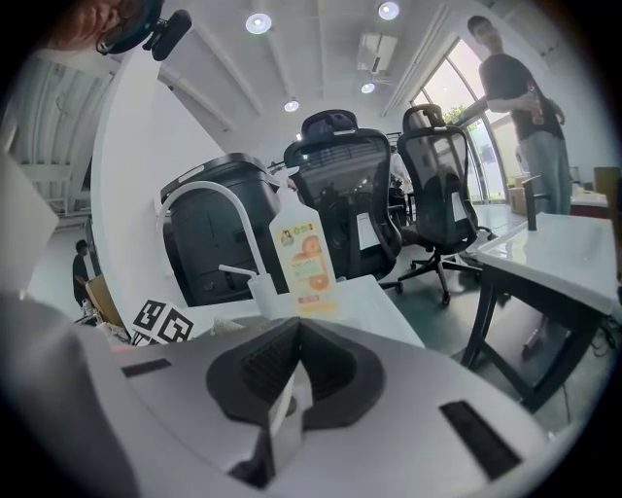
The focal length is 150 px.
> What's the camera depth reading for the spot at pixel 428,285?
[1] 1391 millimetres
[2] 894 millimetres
[2]
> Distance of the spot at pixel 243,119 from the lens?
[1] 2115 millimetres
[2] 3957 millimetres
[2]
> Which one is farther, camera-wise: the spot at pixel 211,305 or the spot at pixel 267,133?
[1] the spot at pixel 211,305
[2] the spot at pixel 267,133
[2]
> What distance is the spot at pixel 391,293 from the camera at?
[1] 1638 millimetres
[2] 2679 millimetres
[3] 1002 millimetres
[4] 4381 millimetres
[3]
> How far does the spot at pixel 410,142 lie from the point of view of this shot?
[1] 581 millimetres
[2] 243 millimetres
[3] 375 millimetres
[1]
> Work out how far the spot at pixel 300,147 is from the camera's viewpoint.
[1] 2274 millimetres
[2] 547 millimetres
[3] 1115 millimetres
[2]
